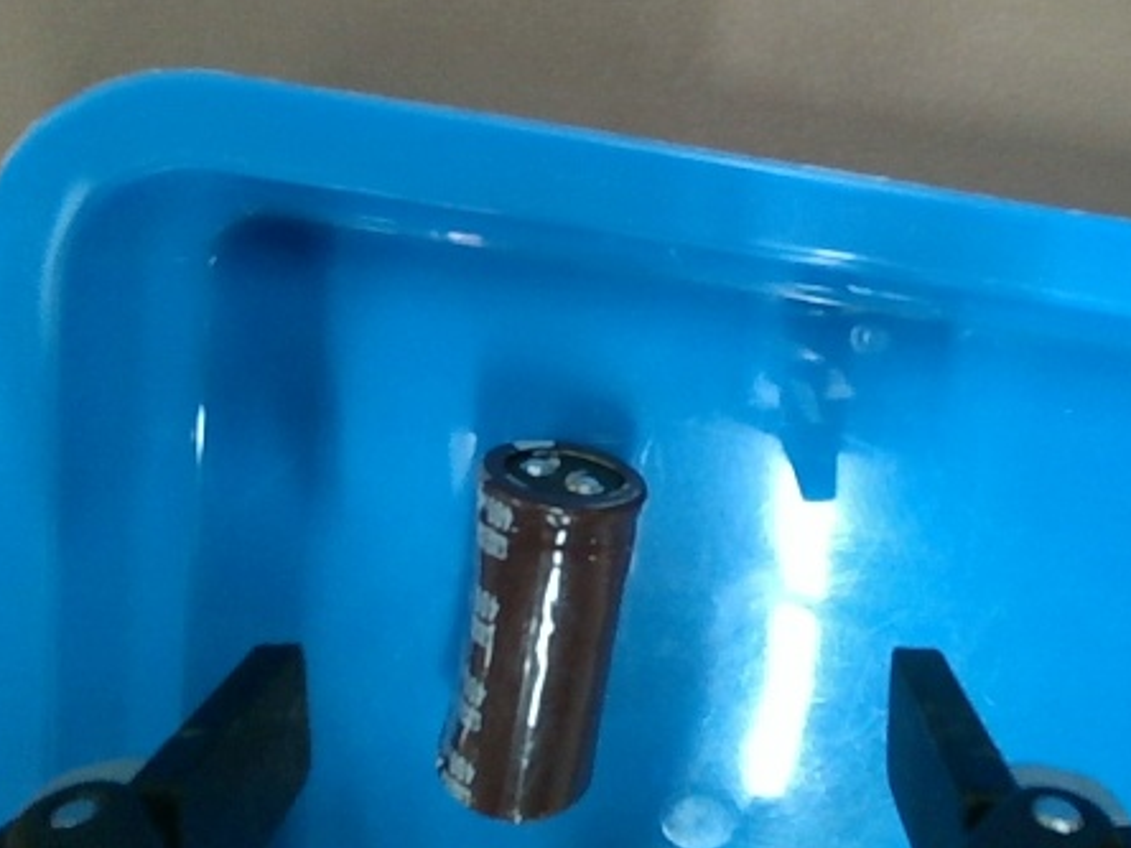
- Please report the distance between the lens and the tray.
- Around 0.145 m
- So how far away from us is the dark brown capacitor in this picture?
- Around 0.165 m
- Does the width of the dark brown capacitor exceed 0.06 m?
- No
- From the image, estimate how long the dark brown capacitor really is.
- Around 0.067 m
